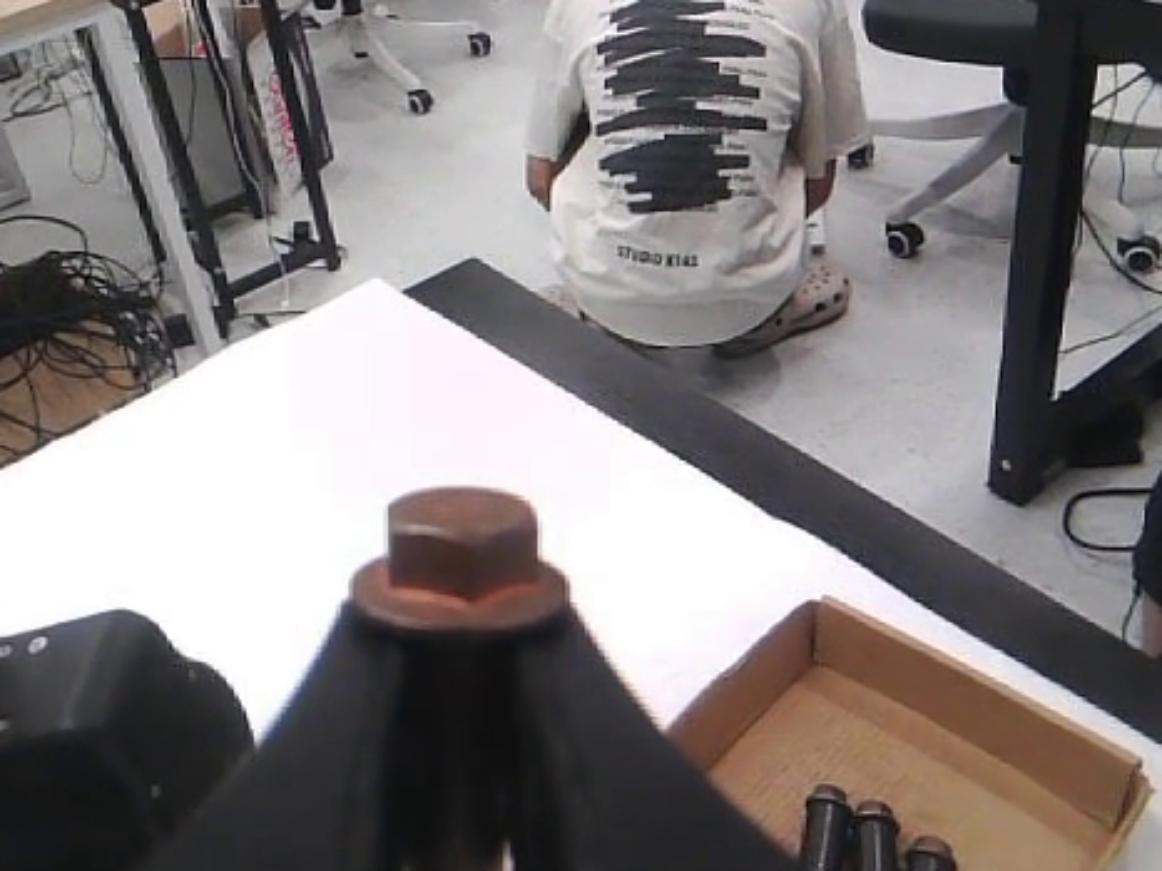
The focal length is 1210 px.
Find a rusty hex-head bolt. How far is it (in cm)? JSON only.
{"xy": [464, 571], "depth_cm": 10.2}
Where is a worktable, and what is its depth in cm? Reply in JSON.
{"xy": [690, 528], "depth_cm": 70.8}
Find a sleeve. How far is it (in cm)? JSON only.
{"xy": [558, 93], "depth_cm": 189.6}
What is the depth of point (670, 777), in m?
0.08
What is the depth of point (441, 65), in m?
3.33
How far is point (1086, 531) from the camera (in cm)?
161.5
